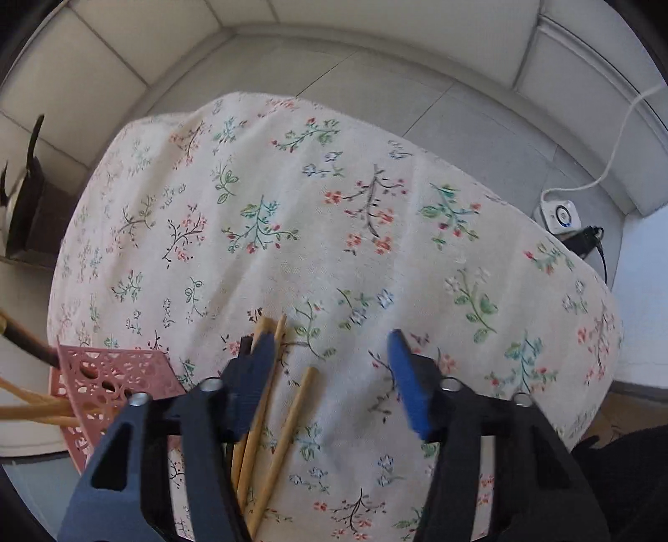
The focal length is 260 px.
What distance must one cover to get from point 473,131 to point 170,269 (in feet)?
1.90

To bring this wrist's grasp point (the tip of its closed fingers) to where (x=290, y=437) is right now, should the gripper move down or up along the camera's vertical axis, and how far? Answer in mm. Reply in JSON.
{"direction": "down", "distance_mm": 71}

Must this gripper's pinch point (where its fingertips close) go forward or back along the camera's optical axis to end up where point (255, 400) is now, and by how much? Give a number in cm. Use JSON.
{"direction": "back", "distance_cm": 4.6}

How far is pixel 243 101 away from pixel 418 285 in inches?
9.36

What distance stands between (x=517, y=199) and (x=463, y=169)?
4.86 inches

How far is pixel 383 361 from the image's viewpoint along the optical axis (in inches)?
5.47

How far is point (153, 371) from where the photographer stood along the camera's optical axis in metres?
0.15

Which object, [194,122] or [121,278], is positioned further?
[194,122]

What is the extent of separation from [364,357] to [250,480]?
5.13 inches

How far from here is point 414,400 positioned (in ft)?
0.26

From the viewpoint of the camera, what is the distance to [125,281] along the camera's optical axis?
0.19 meters

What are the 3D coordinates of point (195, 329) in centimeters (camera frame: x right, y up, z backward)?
(-10.1, -4.2, -16.6)

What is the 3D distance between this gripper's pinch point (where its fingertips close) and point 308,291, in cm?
3.8

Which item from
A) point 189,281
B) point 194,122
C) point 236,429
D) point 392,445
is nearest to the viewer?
point 236,429

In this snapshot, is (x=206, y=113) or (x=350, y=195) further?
(x=206, y=113)

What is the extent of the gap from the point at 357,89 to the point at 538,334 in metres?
0.61

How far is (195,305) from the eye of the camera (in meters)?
0.17

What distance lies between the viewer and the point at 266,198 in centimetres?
17.3

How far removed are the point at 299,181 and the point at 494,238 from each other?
0.443ft

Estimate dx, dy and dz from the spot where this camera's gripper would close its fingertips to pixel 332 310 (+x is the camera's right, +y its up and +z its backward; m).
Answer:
(-0.001, 0.013, -0.020)

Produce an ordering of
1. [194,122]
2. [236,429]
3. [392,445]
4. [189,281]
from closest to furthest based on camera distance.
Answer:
[236,429] → [392,445] → [189,281] → [194,122]

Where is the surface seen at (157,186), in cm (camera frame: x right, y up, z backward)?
(-17.7, 8.6, -20.2)

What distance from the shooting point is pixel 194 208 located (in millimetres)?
187

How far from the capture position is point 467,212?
0.14 meters

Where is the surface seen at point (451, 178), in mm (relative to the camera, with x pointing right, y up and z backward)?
(78, 63, -151)

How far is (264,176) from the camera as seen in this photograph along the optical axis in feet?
0.58

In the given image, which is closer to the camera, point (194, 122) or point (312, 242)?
point (312, 242)
